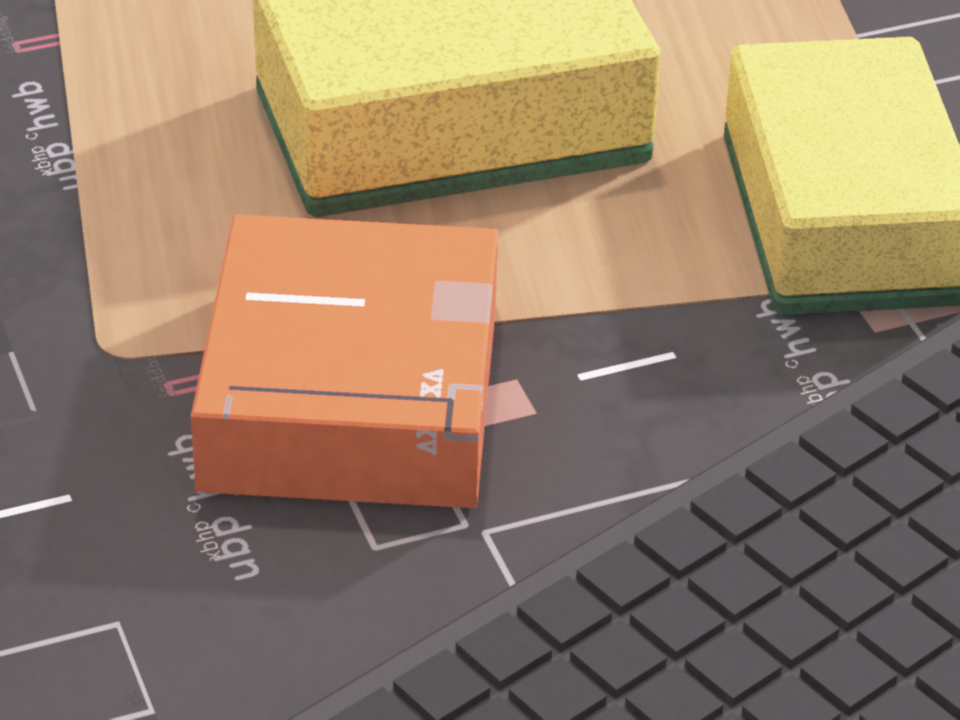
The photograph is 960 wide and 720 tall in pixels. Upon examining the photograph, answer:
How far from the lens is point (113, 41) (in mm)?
893

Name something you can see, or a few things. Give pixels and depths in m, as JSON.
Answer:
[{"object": "box", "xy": [347, 362], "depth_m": 0.740}]

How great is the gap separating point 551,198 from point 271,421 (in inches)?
5.85

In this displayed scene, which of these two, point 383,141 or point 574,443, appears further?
point 383,141

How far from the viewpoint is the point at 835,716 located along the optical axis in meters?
0.67

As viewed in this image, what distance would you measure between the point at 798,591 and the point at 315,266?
6.29 inches

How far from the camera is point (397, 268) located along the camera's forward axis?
0.77m

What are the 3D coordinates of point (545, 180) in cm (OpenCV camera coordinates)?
(1.9, -5.2, 84.4)

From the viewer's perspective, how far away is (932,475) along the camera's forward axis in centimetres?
72.9

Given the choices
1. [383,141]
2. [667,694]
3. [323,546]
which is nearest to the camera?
[667,694]

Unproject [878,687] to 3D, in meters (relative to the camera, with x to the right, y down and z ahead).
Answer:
(0.092, 0.076, 0.674)

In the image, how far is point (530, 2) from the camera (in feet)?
2.76

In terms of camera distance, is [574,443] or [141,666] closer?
[141,666]

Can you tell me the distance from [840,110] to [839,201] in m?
0.04

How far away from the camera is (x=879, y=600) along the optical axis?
69.5 cm

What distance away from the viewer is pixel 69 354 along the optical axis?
0.78m

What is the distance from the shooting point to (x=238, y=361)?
73.9cm

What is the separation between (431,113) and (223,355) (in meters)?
0.11
